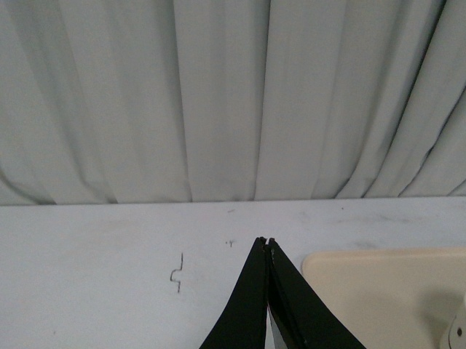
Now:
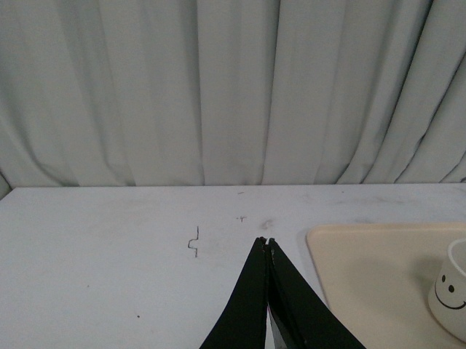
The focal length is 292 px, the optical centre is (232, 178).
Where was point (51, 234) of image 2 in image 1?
[19, 264]
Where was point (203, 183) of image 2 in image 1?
[190, 200]
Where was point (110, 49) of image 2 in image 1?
[75, 58]
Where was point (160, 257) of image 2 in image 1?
[138, 293]
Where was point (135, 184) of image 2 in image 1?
[117, 201]
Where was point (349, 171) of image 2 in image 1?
[349, 186]
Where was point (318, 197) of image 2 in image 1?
[316, 215]
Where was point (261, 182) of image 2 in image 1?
[254, 198]
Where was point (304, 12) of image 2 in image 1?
[298, 14]
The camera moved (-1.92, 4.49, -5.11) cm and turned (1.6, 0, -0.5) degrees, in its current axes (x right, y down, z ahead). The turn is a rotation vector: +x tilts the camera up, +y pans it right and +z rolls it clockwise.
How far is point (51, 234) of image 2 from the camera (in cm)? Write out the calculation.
In image 1: (19, 264)
Lens distortion: small
Corrected for the turn = (19, 264) rotated by (-1.6, 0, 0.5) degrees = (16, 271)
Disparity in y = 271 - 234 = 37 px
Pixels from centre = 271 - 178 = 93 px
Depth = (focal length × move down - pixels from centre × move ahead) / disparity = (292 × 4.49 - 93 × (-5.11)) / 37 = (1311.08 - (-475.23)) / 37 = 1786.31 / 37 = 48.3 cm
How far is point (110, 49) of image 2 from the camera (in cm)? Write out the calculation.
In image 1: (75, 58)
Lens distortion: small
Corrected for the turn = (75, 58) rotated by (-1.6, 0, 0.5) degrees = (78, 66)
Disparity in x = 78 - 110 = -32 px
Pixels from centre = 78 - 232 = -154 px
Depth = (focal length × move right - pixels from centre × move ahead) / disparity = (292 × (-1.92) - (-154) × (-5.11)) / (-32) = (-560.64 - 786.94) / (-32) = -1347.58 / (-32) = 42.1 cm
